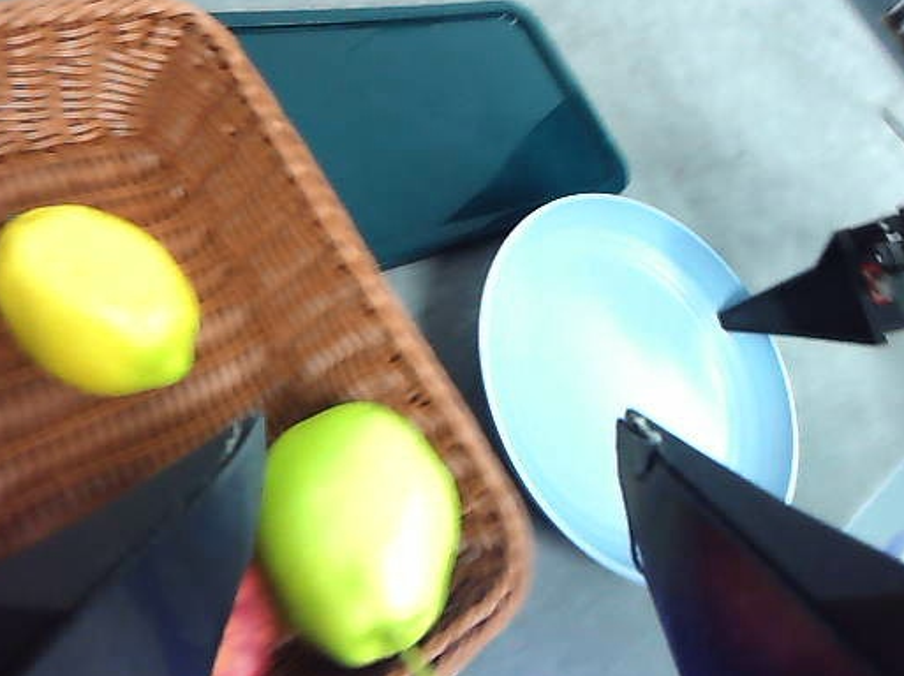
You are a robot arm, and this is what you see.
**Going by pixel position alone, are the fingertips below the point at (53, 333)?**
yes

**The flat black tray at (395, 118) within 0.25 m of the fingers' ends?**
no

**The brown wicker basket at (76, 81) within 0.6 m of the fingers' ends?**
yes

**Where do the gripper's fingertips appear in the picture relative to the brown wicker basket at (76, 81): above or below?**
below

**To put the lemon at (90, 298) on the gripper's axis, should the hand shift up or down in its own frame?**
down

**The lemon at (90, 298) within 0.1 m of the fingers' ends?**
no

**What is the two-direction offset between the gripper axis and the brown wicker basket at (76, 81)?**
left: 0.156 m, then up: 0.030 m

